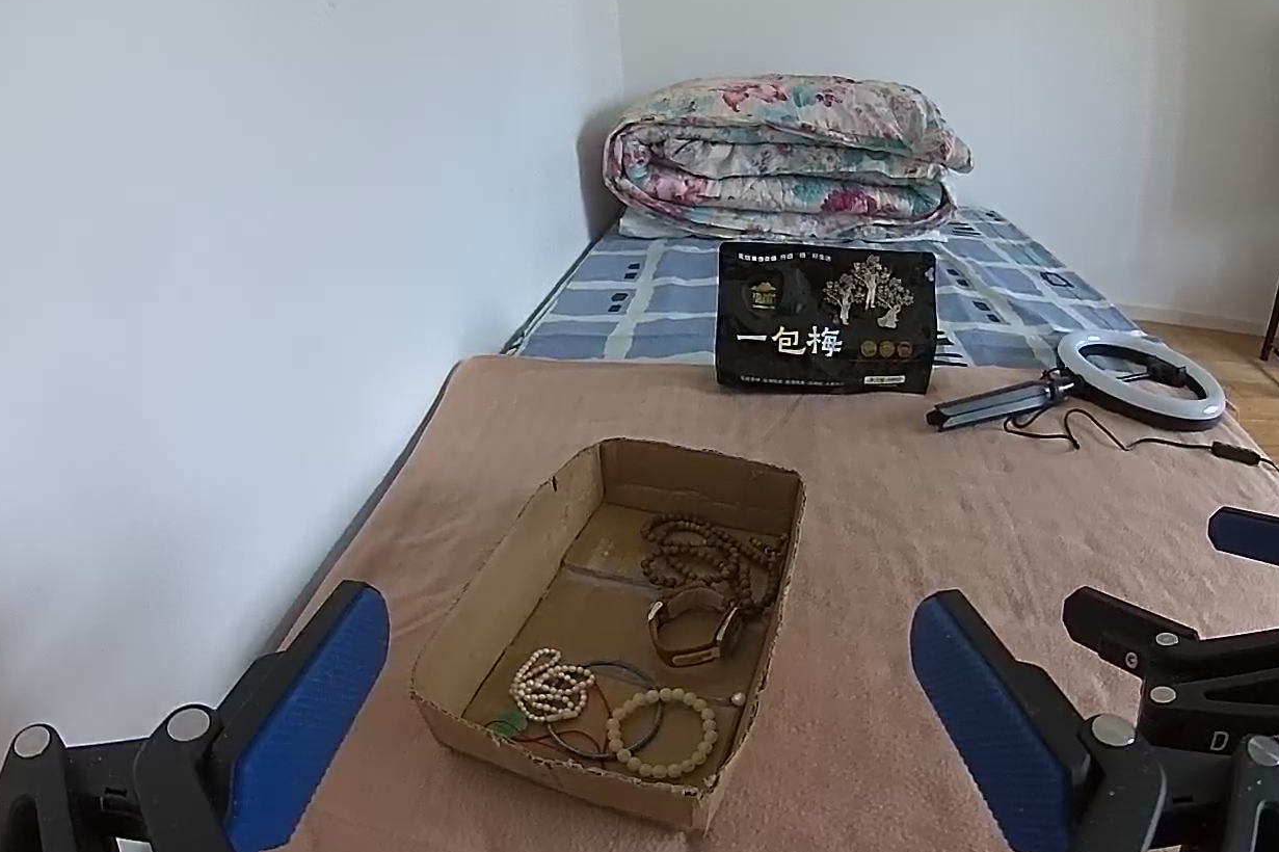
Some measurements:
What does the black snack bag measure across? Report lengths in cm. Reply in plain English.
The estimated width of the black snack bag is 15.0 centimeters.
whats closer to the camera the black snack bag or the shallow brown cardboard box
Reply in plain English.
Between the black snack bag and the shallow brown cardboard box, the one closer to the camera is the shallow brown cardboard box.
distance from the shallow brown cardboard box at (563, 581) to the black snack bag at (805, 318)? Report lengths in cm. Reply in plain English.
The direct distance between the shallow brown cardboard box at (563, 581) and the black snack bag at (805, 318) works out to 36.8 centimeters.
